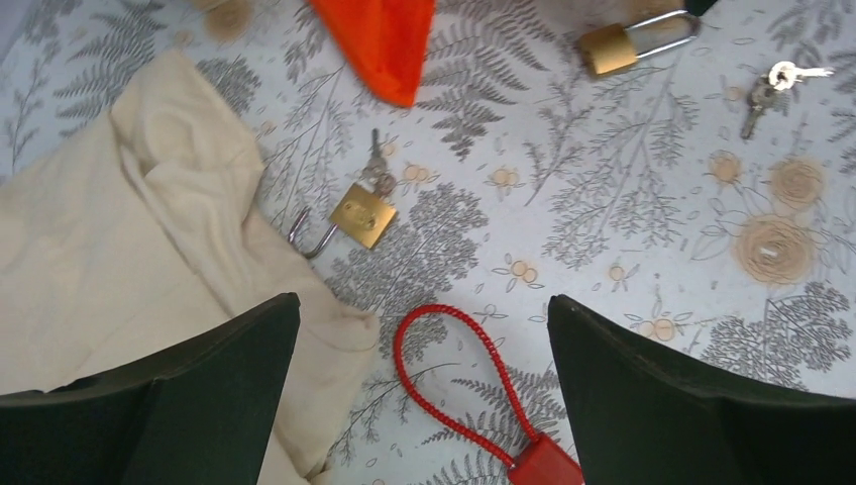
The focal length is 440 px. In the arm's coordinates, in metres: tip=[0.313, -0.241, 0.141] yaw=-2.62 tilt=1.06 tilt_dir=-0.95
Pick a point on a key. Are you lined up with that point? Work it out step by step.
Key: pixel (376, 173)
Spot straight below the gripper: (459, 312)
Error right in the picture ~ -0.058 m
Error up in the picture ~ 0.096 m
Picture right, in the arm's axes = (cos(yaw), sin(yaw)) = (cos(-2.62), sin(-2.62)) = (-0.867, -0.498)
Picture up, in the arm's axes = (-sin(yaw), cos(yaw)) = (0.498, -0.867)
Move = error right * picture right + error up * picture up = -0.058 * (-0.867, -0.498) + 0.096 * (0.498, -0.867) = (0.098, -0.054) m
Target = tip + move = (0.313, -0.241) + (0.098, -0.054) = (0.411, -0.295) m
Length of the move = sqrt(0.098**2 + (-0.054)**2) = 0.112 m
Lined up (within 0.02 m)? 0.112 >= 0.02, so no
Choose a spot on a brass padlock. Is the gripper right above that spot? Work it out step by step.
Brass padlock: pixel (362, 214)
Spot straight below the gripper: (459, 312)
Error right in the picture ~ -0.063 m
Error up in the picture ~ 0.064 m
Picture right, in the arm's axes = (cos(yaw), sin(yaw)) = (cos(-2.62), sin(-2.62)) = (-0.867, -0.498)
Picture up, in the arm's axes = (-sin(yaw), cos(yaw)) = (0.498, -0.867)
Move = error right * picture right + error up * picture up = -0.063 * (-0.867, -0.498) + 0.064 * (0.498, -0.867) = (0.086, -0.024) m
Target = tip + move = (0.313, -0.241) + (0.086, -0.024) = (0.399, -0.265) m
Length of the move = sqrt(0.086**2 + (-0.024)**2) = 0.089 m
Lined up (within 0.02 m)? 0.089 >= 0.02, so no
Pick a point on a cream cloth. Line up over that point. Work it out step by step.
Cream cloth: pixel (121, 253)
Spot straight below the gripper: (459, 312)
Error right in the picture ~ -0.201 m
Error up in the picture ~ 0.035 m
Picture right, in the arm's axes = (cos(yaw), sin(yaw)) = (cos(-2.62), sin(-2.62)) = (-0.867, -0.498)
Picture up, in the arm's axes = (-sin(yaw), cos(yaw)) = (0.498, -0.867)
Move = error right * picture right + error up * picture up = -0.201 * (-0.867, -0.498) + 0.035 * (0.498, -0.867) = (0.192, 0.070) m
Target = tip + move = (0.313, -0.241) + (0.192, 0.070) = (0.505, -0.171) m
Length of the move = sqrt(0.192**2 + 0.070**2) = 0.204 m
Already lined up (within 0.02 m)? 0.204 >= 0.02, so no
